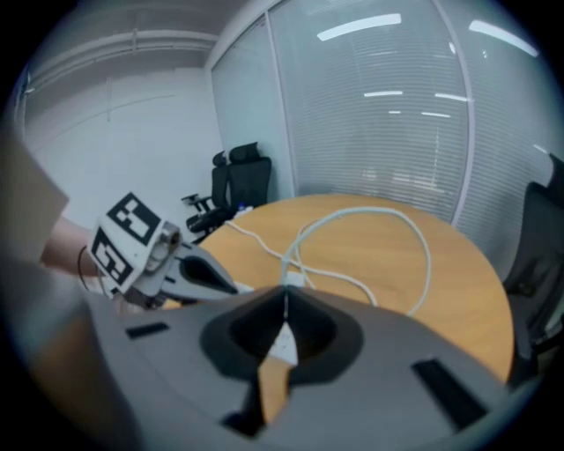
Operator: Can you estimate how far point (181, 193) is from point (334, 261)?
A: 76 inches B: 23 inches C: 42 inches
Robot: A
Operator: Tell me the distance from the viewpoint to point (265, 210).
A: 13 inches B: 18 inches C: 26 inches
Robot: C
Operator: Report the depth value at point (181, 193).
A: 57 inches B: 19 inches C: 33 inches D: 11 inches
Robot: A
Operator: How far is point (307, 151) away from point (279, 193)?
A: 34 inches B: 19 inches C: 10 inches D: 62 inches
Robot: B
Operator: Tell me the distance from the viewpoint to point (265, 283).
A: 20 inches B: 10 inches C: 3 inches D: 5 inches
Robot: B
